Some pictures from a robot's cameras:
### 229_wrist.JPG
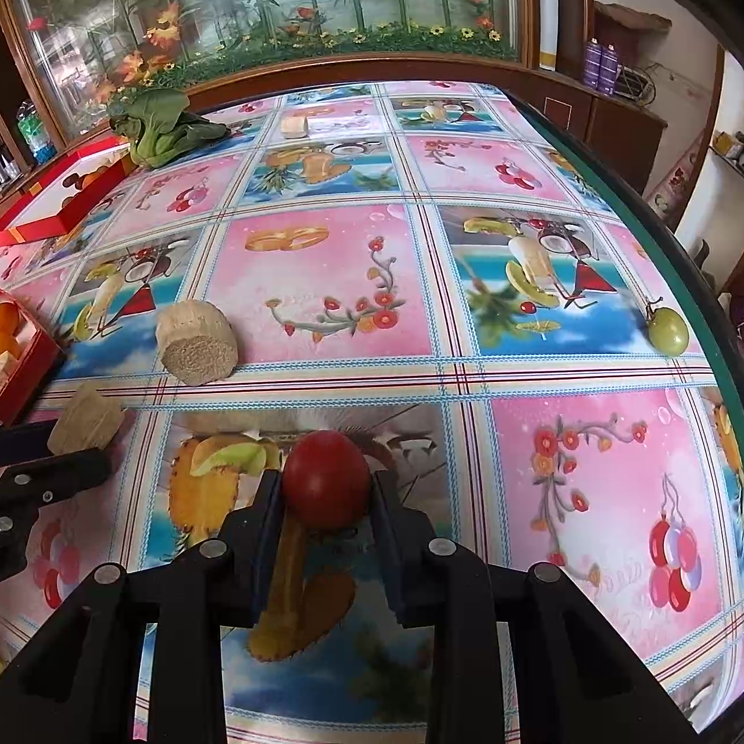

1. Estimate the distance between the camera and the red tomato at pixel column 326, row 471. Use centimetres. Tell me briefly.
Somewhere near 10.5cm.
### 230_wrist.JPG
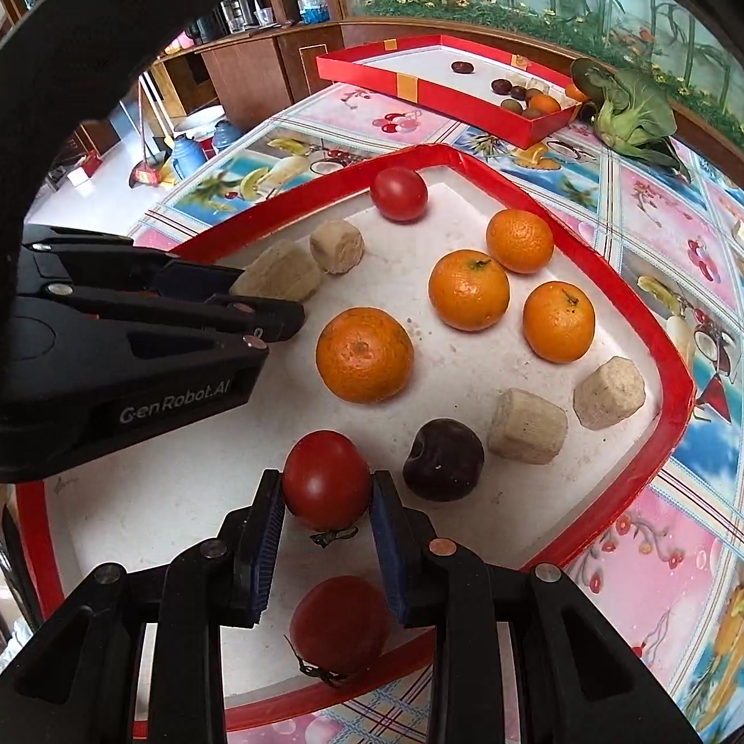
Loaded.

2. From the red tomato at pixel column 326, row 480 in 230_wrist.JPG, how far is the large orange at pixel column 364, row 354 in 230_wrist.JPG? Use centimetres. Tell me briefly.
I get 4.4cm.
